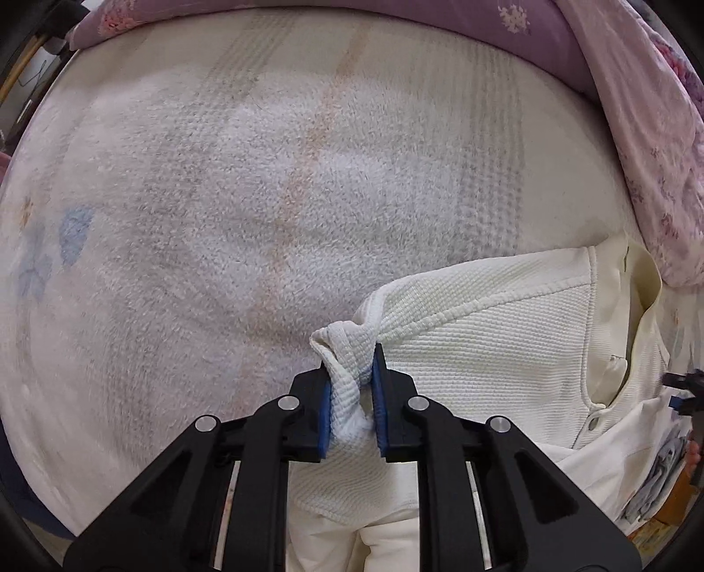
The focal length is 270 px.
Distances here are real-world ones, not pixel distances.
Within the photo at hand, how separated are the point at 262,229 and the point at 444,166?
0.398 feet

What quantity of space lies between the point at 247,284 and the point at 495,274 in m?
0.14

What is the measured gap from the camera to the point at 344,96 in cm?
15.6

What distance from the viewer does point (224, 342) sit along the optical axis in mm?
146

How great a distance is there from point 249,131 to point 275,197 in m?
0.06

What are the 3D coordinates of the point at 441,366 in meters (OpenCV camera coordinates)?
(0.043, 0.039, 0.122)

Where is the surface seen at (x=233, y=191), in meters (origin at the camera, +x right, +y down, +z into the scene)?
(-0.073, -0.059, 0.147)

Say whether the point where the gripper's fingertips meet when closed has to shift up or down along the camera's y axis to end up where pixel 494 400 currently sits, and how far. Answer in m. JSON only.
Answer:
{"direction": "down", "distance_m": 0.028}

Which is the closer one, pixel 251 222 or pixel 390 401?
pixel 390 401

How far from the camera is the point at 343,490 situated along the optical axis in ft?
0.37

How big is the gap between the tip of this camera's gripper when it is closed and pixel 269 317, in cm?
5.2

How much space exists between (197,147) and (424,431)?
8.02 inches

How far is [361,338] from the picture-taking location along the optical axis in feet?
0.35

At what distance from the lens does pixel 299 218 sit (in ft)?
0.49

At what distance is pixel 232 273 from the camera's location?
0.15m

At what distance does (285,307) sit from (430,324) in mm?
78

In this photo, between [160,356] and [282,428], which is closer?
[282,428]

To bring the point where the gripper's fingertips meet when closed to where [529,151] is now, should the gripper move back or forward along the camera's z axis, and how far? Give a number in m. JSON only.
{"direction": "forward", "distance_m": 0.033}

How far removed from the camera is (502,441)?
0.06 m

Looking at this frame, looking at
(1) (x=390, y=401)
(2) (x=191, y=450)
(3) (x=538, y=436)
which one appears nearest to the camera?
(2) (x=191, y=450)

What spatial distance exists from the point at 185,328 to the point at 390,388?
130mm

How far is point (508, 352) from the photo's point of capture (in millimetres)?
125

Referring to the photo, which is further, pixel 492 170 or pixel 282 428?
pixel 492 170

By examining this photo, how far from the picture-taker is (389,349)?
11.9cm

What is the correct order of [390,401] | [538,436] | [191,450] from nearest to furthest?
1. [191,450]
2. [390,401]
3. [538,436]

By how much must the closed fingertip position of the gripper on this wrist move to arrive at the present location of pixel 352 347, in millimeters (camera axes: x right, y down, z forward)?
(0, -10, -25)

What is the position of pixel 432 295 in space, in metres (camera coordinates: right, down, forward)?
(0.038, 0.004, 0.124)
